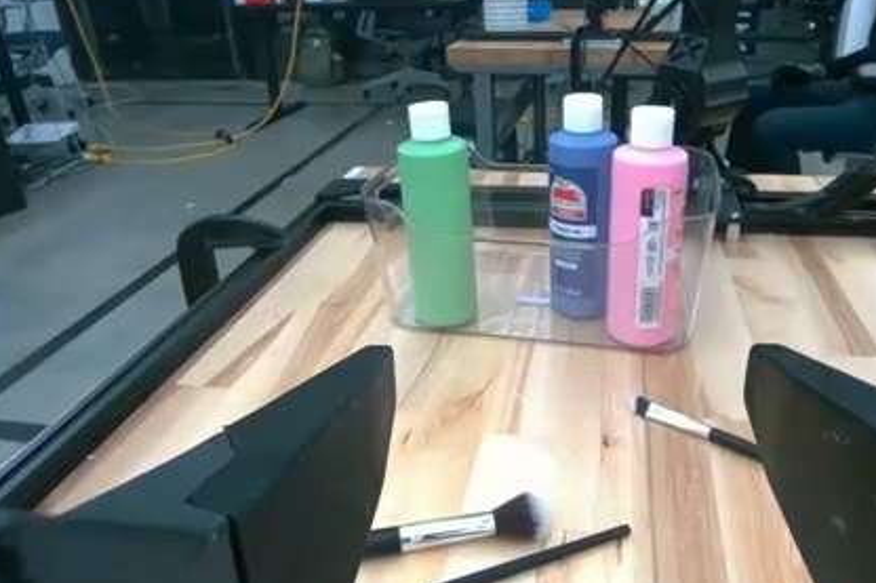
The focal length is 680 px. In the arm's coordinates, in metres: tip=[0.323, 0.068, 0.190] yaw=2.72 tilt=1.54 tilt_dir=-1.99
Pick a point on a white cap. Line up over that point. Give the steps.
White cap: at (653, 116)
Going straight down, the gripper lands: below the picture
Gap right in the picture ≈ 0.072 m
Gap up in the picture ≈ 0.329 m
Picture right, in the arm's axes = (cos(yaw), sin(yaw)) = (cos(2.72), sin(2.72)) = (-0.912, 0.409)
Picture up, in the arm's axes = (-sin(yaw), cos(yaw)) = (-0.409, -0.912)
Move = gap right × picture right + gap up × picture up = 0.072 × (-0.912, 0.409) + 0.329 × (-0.409, -0.912) = (-0.200, -0.271) m
New position = tip + move = (0.323, 0.068) + (-0.200, -0.271) = (0.123, -0.203) m
Distance to move = √((-0.200)² + (-0.271)²) = 0.337 m
Lined up already (within 0.02 m)? 0.337 ≥ 0.02, so no
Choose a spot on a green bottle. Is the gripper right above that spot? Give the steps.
Green bottle: at (434, 152)
Going straight down, the gripper lands: below the picture
Gap right in the picture ≈ -0.070 m
Gap up in the picture ≈ 0.358 m
Picture right, in the arm's axes = (cos(yaw), sin(yaw)) = (cos(2.72), sin(2.72)) = (-0.912, 0.409)
Picture up, in the arm's axes = (-sin(yaw), cos(yaw)) = (-0.409, -0.912)
Move = gap right × picture right + gap up × picture up = -0.070 × (-0.912, 0.409) + 0.358 × (-0.409, -0.912) = (-0.083, -0.355) m
New position = tip + move = (0.323, 0.068) + (-0.083, -0.355) = (0.240, -0.287) m
Distance to move = √((-0.083)² + (-0.355)²) = 0.365 m
Lined up (within 0.02 m)? 0.365 ≥ 0.02, so no
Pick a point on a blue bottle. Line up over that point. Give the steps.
Blue bottle: at (584, 146)
Going straight down, the gripper lands: below the picture
Gap right in the picture ≈ 0.030 m
Gap up in the picture ≈ 0.347 m
Picture right, in the arm's axes = (cos(yaw), sin(yaw)) = (cos(2.72), sin(2.72)) = (-0.912, 0.409)
Picture up, in the arm's axes = (-sin(yaw), cos(yaw)) = (-0.409, -0.912)
Move = gap right × picture right + gap up × picture up = 0.030 × (-0.912, 0.409) + 0.347 × (-0.409, -0.912) = (-0.169, -0.304) m
New position = tip + move = (0.323, 0.068) + (-0.169, -0.304) = (0.154, -0.236) m
Distance to move = √((-0.169)² + (-0.304)²) = 0.348 m
Lined up already (within 0.02 m)? 0.348 ≥ 0.02, so no
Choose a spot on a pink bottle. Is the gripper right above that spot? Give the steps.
Pink bottle: at (649, 175)
Going straight down, the gripper lands: below the picture
Gap right in the picture ≈ 0.067 m
Gap up in the picture ≈ 0.314 m
Picture right, in the arm's axes = (cos(yaw), sin(yaw)) = (cos(2.72), sin(2.72)) = (-0.912, 0.409)
Picture up, in the arm's axes = (-sin(yaw), cos(yaw)) = (-0.409, -0.912)
Move = gap right × picture right + gap up × picture up = 0.067 × (-0.912, 0.409) + 0.314 × (-0.409, -0.912) = (-0.190, -0.259) m
New position = tip + move = (0.323, 0.068) + (-0.190, -0.259) = (0.133, -0.191) m
Distance to move = √((-0.190)² + (-0.259)²) = 0.321 m
Lined up (within 0.02 m)? 0.321 ≥ 0.02, so no
